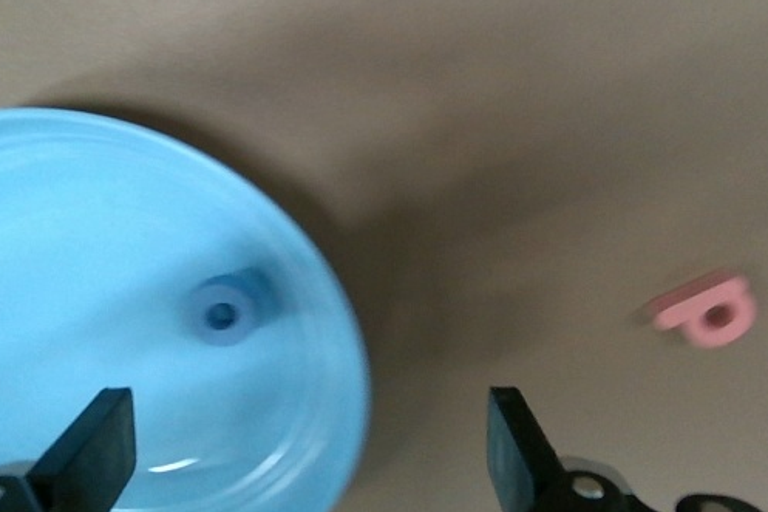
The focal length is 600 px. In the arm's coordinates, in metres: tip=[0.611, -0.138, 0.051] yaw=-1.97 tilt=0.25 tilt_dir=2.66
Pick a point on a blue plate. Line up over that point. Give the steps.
Blue plate: at (5, 246)
Spot straight below the gripper: (322, 315)
Error right in the picture ≈ -0.111 m
Error up in the picture ≈ 0.022 m
Picture right, in the arm's axes = (cos(yaw), sin(yaw)) = (cos(-1.97), sin(-1.97)) = (-0.389, -0.921)
Picture up, in the arm's axes = (-sin(yaw), cos(yaw)) = (0.921, -0.389)
Move = error right × picture right + error up × picture up = -0.111 × (-0.389, -0.921) + 0.022 × (0.921, -0.389) = (0.063, 0.094) m
Target = tip + move = (0.611, -0.138) + (0.063, 0.094) = (0.674, -0.044) m
Length of the move = √(0.063² + 0.094²) = 0.113 m
Already lined up (within 0.02 m)? 0.113 ≥ 0.02, so no
